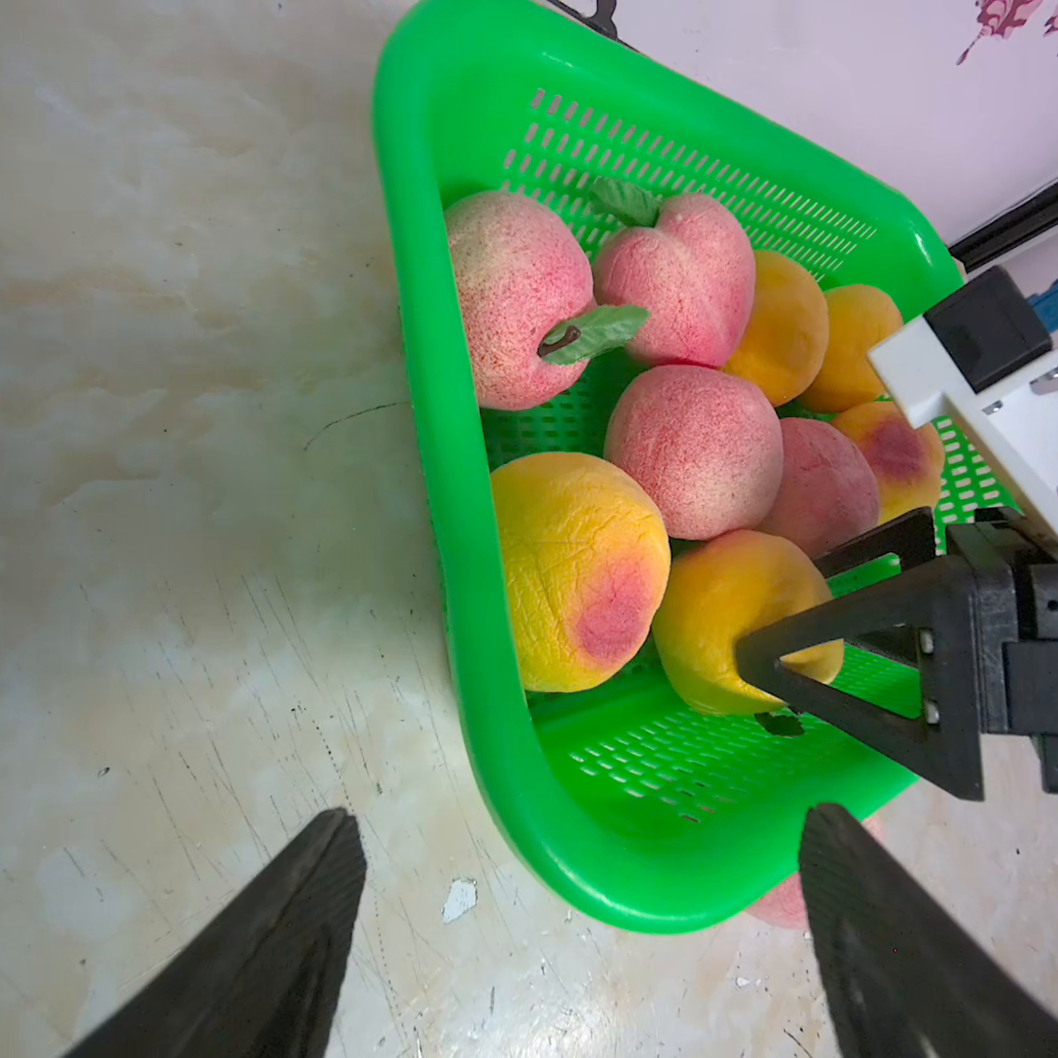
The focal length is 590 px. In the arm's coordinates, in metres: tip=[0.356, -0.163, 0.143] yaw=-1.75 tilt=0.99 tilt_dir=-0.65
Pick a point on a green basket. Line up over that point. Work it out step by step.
Green basket: pixel (652, 802)
Spot straight below the gripper: (354, 800)
Error right in the picture ≈ 0.071 m
Error up in the picture ≈ 0.000 m
Picture right, in the arm's axes = (cos(yaw), sin(yaw)) = (cos(-1.75), sin(-1.75)) = (-0.178, -0.984)
Picture up, in the arm's axes = (-sin(yaw), cos(yaw)) = (0.984, -0.178)
Move = error right × picture right + error up × picture up = 0.071 × (-0.178, -0.984) + 0.000 × (0.984, -0.178) = (-0.013, -0.070) m
New position = tip + move = (0.356, -0.163) + (-0.013, -0.070) = (0.343, -0.233) m
Distance to move = √((-0.013)² + (-0.070)²) = 0.071 m
Lined up before moving (within 0.02 m)? 0.071 ≥ 0.02, so no
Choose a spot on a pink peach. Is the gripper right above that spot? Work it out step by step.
Pink peach: pixel (694, 424)
Spot straight below the gripper: (354, 800)
Error right in the picture ≈ 0.092 m
Error up in the picture ≈ 0.124 m
Picture right, in the arm's axes = (cos(yaw), sin(yaw)) = (cos(-1.75), sin(-1.75)) = (-0.178, -0.984)
Picture up, in the arm's axes = (-sin(yaw), cos(yaw)) = (0.984, -0.178)
Move = error right × picture right + error up × picture up = 0.092 × (-0.178, -0.984) + 0.124 × (0.984, -0.178) = (0.106, -0.113) m
New position = tip + move = (0.356, -0.163) + (0.106, -0.113) = (0.462, -0.276) m
Distance to move = √(0.106² + (-0.113)²) = 0.155 m
Lined up (within 0.02 m)? 0.155 ≥ 0.02, so no
